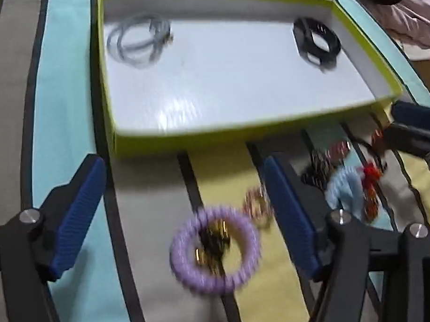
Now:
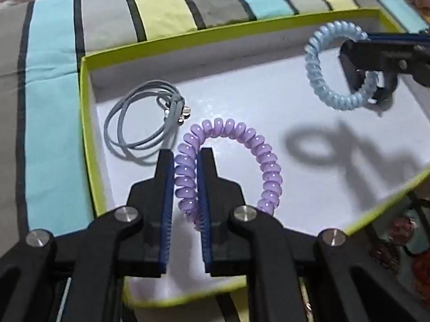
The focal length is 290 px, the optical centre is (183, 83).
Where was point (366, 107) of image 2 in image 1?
[314, 64]
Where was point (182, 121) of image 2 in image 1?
[166, 41]
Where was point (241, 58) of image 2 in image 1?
[215, 15]
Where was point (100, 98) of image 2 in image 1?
[107, 20]
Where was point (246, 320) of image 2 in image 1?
[204, 191]
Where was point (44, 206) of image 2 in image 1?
[50, 85]
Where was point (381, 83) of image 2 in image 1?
[325, 48]
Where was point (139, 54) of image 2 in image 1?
out of view
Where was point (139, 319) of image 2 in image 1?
[113, 177]
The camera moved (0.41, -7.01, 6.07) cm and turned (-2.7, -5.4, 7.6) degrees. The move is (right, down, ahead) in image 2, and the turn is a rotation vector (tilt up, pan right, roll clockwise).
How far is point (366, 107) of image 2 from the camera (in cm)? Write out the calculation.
Match in image 1: (314, 64)
Lens distortion: too large to triangulate
Depth ≈ 19.9 cm
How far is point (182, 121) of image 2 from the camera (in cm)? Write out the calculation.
Match in image 1: (166, 41)
Lens distortion: small
Corrected for the turn = (166, 41) rotated by (2.7, 5.4, -7.6) degrees = (187, 28)
Parallax in y = 28 − 121 = -93 px
Pixels from centre = 28 − 83 = -55 px
Depth = (focal length × move down − pixels from centre × move ahead) ÷ parallax = (290 × (-7.01) − (-55) × 6.07) ÷ (-93) = (-2032.9 − (-333.85)) ÷ (-93) = -1699.05 ÷ (-93) = 18.3 cm
